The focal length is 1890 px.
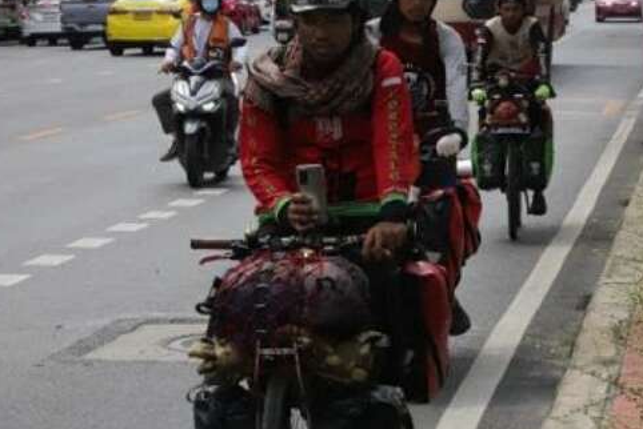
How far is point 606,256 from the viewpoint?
41.2 feet

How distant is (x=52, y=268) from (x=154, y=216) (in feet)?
9.20

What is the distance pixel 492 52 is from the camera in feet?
45.4

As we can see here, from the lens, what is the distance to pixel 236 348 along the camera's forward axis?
17.5 feet

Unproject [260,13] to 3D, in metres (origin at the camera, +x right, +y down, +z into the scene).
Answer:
(-2.00, -6.61, 62.07)

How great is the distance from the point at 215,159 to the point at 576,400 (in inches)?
390

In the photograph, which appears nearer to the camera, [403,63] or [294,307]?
[294,307]

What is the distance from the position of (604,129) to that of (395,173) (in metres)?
17.5

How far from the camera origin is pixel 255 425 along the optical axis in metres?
5.34

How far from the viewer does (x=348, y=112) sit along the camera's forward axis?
6.01 metres

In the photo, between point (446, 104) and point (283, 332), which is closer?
point (283, 332)

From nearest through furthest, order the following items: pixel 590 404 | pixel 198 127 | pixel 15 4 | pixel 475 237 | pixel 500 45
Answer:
pixel 590 404
pixel 475 237
pixel 500 45
pixel 198 127
pixel 15 4

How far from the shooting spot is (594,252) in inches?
505

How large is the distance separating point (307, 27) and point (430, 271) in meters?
0.86

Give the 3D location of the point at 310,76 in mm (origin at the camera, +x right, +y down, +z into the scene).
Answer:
(-36, -441, 6024)

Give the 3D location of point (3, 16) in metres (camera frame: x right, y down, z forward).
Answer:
(-9.12, -5.68, 54.04)

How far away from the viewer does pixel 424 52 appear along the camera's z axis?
881 cm

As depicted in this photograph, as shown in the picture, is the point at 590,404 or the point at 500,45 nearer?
the point at 590,404

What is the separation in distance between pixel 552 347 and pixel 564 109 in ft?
55.7

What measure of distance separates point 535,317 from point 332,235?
446cm

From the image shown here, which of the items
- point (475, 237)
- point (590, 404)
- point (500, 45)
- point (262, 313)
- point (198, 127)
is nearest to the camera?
point (262, 313)

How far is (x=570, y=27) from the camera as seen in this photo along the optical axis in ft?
208

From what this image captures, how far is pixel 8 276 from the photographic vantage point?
11827 millimetres
